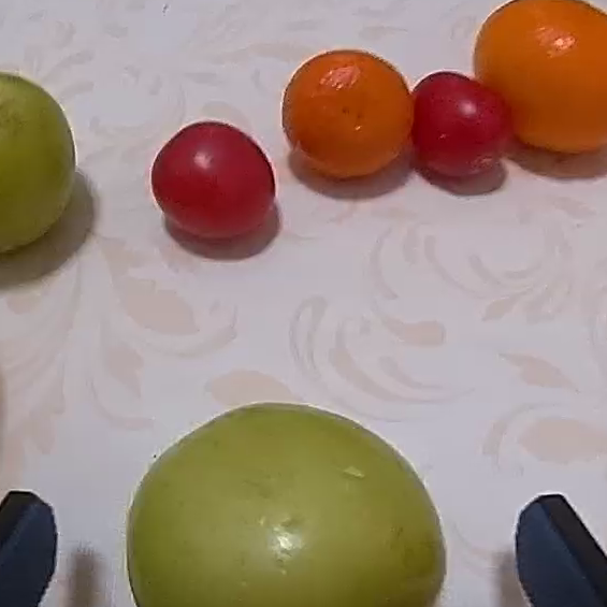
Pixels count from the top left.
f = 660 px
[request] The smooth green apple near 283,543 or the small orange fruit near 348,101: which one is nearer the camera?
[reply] the smooth green apple
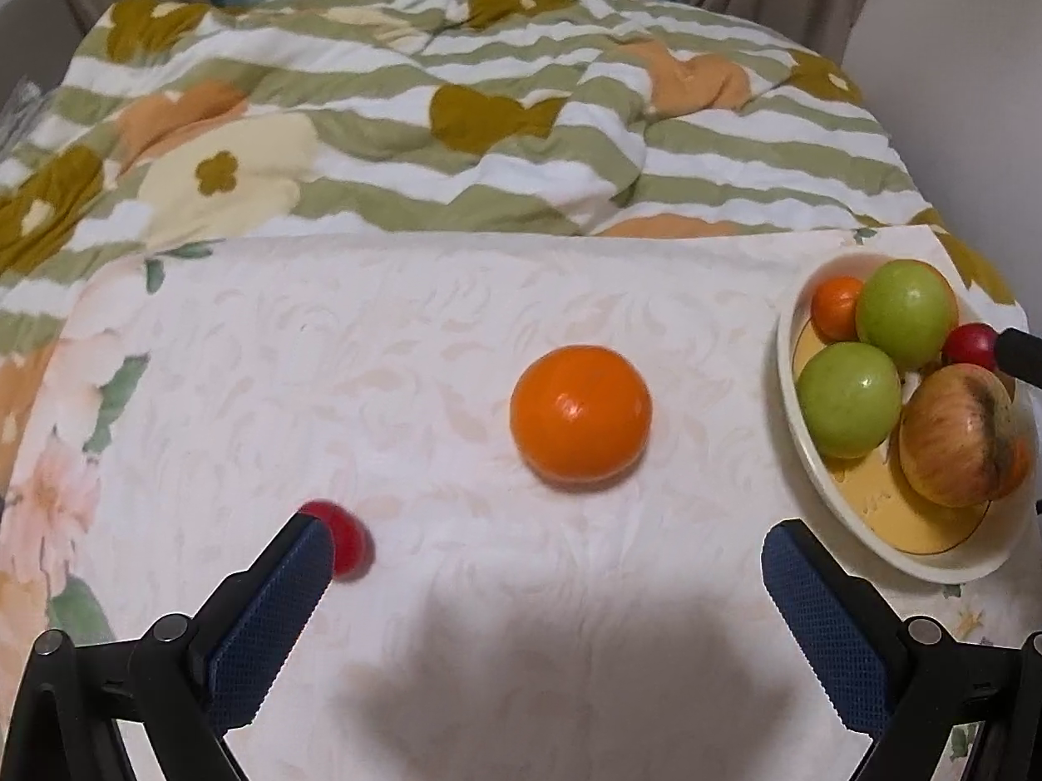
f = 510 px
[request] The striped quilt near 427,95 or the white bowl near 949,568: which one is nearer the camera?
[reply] the white bowl
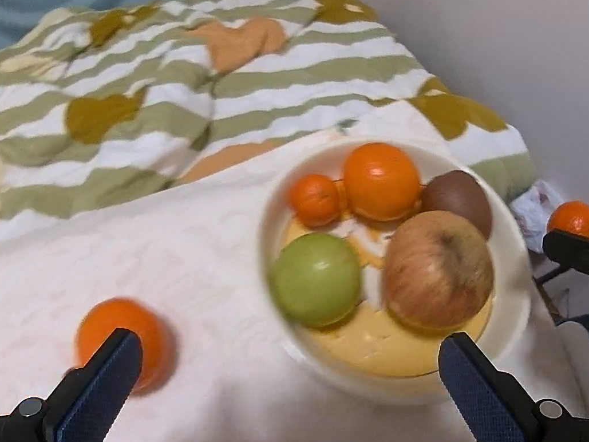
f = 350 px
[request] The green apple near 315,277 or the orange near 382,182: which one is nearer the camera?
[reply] the green apple
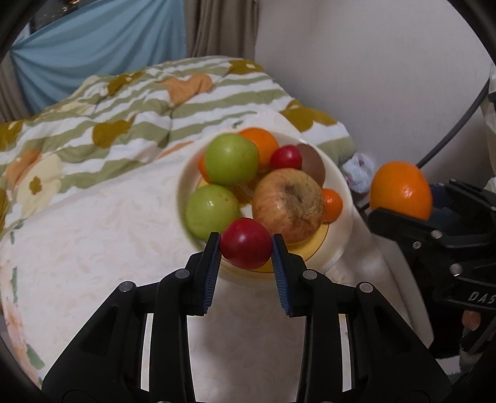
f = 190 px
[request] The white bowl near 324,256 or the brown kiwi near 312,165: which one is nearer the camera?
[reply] the white bowl
